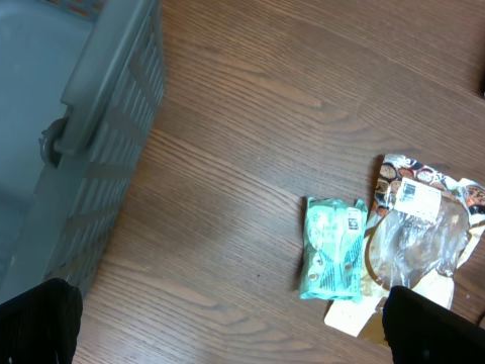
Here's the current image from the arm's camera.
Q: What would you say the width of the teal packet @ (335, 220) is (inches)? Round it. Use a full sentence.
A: The real-world width of the teal packet @ (335, 220) is close to 3 inches.
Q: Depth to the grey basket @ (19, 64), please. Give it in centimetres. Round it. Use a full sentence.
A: In camera coordinates, the grey basket @ (19, 64) has a depth of 38 centimetres.
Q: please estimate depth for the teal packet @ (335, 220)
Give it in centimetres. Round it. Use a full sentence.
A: The range from the camera to the teal packet @ (335, 220) is 39 centimetres.
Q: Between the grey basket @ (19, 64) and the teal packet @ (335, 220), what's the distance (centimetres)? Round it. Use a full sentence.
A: The Euclidean distance from the grey basket @ (19, 64) to the teal packet @ (335, 220) measures 42 centimetres.
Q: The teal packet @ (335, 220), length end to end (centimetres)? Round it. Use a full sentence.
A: Based on the photo, the length of the teal packet @ (335, 220) is estimated at 12 centimetres.
